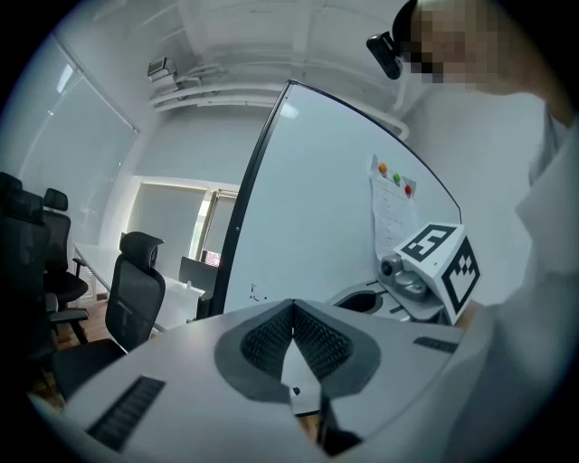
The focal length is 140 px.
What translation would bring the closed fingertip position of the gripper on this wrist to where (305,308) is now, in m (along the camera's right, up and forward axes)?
(0.003, -0.004, -0.017)

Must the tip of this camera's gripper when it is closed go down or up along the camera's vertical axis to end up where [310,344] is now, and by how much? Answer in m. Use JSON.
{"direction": "down", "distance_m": 0.025}

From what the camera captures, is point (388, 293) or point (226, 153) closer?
point (388, 293)

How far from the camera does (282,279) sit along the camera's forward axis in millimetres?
209

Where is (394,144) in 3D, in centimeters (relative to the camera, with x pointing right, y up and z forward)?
(36.2, 30.3, 35.6)

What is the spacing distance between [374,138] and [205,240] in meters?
1.56

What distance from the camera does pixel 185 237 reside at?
1255 mm

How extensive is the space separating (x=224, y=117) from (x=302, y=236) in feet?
6.86

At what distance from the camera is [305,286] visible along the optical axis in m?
0.22

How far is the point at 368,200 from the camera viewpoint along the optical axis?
0.28 metres

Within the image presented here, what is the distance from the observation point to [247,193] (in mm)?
211

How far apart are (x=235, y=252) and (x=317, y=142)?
0.27 m

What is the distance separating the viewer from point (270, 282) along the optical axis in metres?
0.20

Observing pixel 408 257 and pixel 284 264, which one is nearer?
pixel 408 257

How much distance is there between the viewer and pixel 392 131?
119.9 centimetres

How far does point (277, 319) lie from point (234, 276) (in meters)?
0.13

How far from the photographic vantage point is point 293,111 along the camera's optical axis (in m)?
0.26

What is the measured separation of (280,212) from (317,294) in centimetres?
15.3

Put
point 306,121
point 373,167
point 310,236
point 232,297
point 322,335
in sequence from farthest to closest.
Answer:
point 373,167 → point 306,121 → point 310,236 → point 232,297 → point 322,335

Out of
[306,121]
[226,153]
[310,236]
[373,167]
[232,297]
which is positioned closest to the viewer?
[232,297]

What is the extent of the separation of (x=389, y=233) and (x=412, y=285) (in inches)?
8.44

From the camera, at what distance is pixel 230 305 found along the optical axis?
0.601ft

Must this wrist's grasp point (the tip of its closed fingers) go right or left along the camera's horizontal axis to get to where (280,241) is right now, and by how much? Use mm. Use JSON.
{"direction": "left", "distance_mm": 25}

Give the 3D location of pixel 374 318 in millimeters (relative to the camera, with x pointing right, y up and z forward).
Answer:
(49, -51, 64)

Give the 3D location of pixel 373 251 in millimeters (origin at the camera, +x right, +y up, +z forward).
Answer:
(174, -43, 260)

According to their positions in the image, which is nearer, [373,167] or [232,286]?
[232,286]

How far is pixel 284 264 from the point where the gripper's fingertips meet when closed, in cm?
10.4
